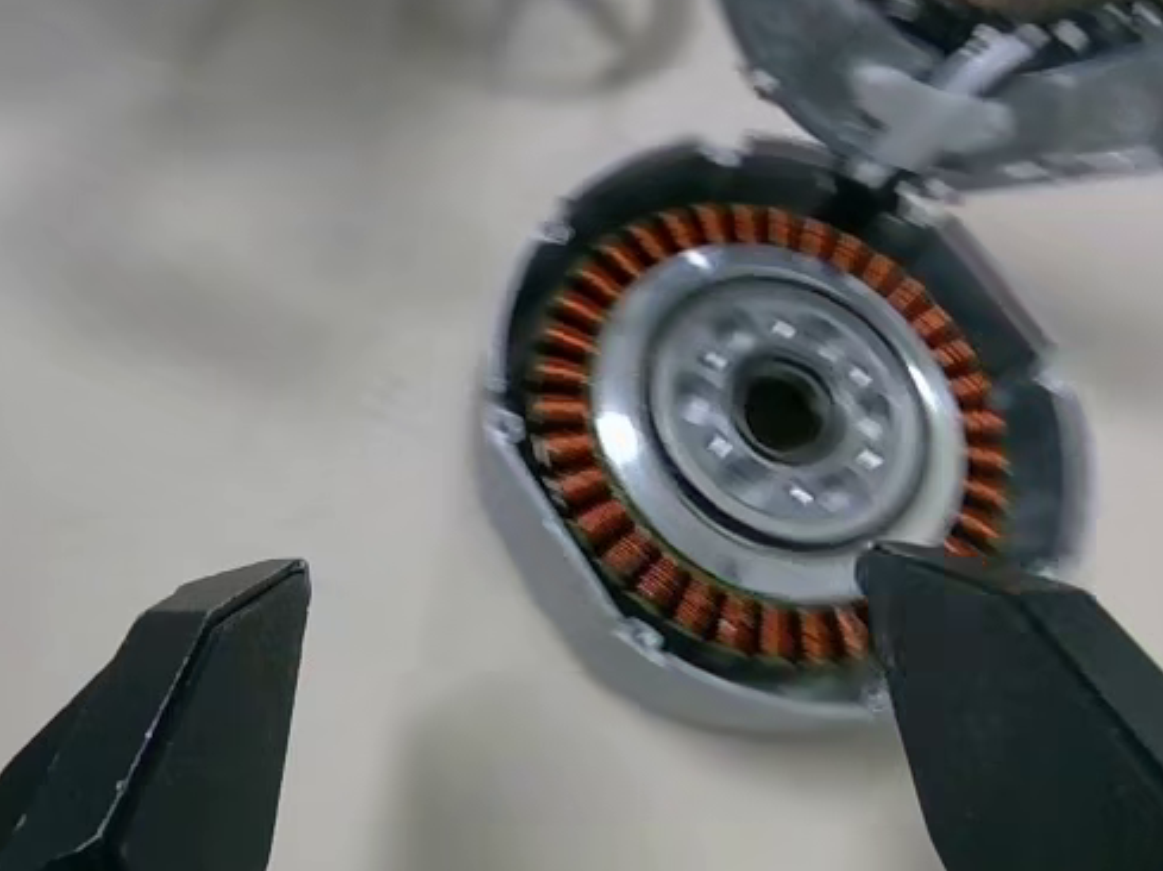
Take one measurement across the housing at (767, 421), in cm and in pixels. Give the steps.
Real size ≈ 9.1 cm
Opposite edges: (537, 595), (986, 258)
Size in the image = sqrt((986 - 537)^2 + (595 - 258)^2) = 561 px
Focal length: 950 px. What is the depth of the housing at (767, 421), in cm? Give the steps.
Distance = focal length * real size / size in the image = 950 * 9.1 / 561 = 15.4 cm
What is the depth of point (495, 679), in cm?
14.0
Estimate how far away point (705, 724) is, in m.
0.143
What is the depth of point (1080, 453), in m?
0.145
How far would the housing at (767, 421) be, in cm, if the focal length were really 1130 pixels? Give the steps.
Distance = focal length * real size / size in the image = 1130 * 9.1 / 561 = 18.3 cm
